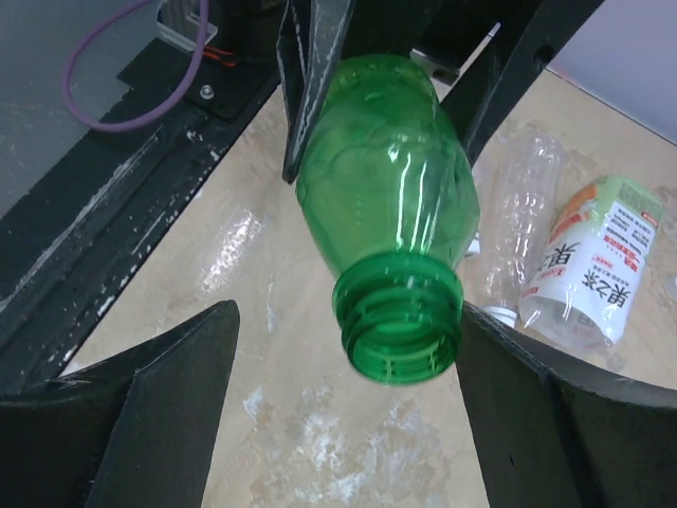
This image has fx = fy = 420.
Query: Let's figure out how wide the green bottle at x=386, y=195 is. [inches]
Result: About 2 in across.
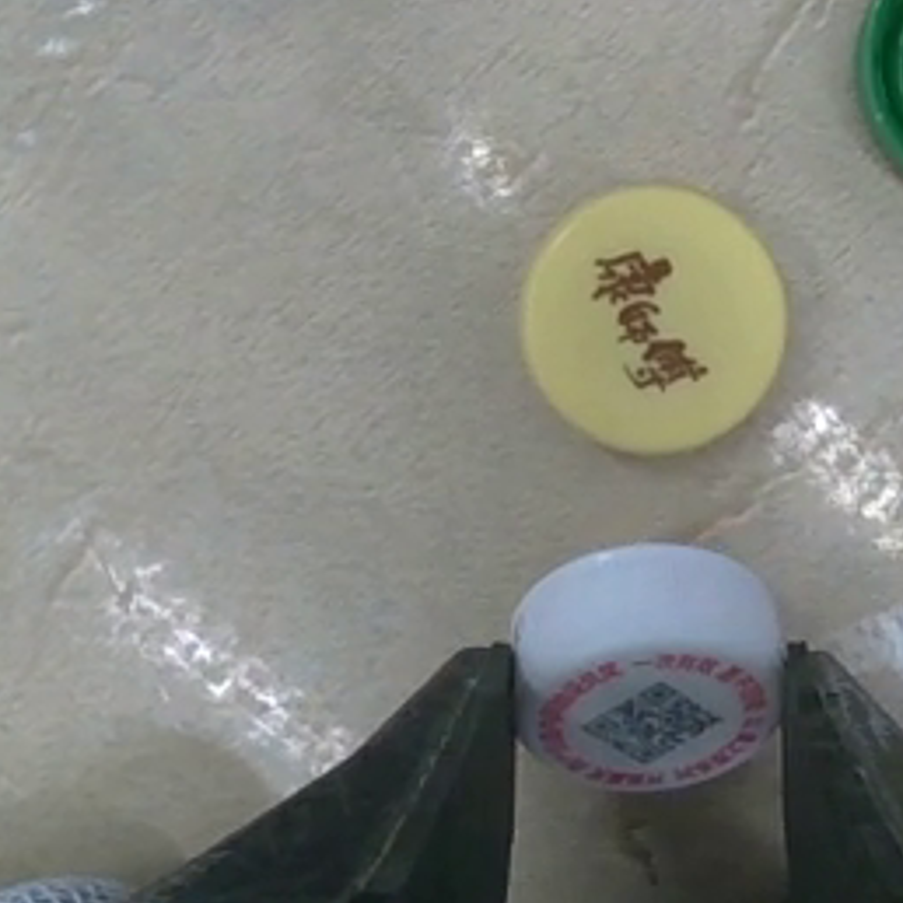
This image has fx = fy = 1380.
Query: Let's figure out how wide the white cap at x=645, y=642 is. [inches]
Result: About 1 in across.
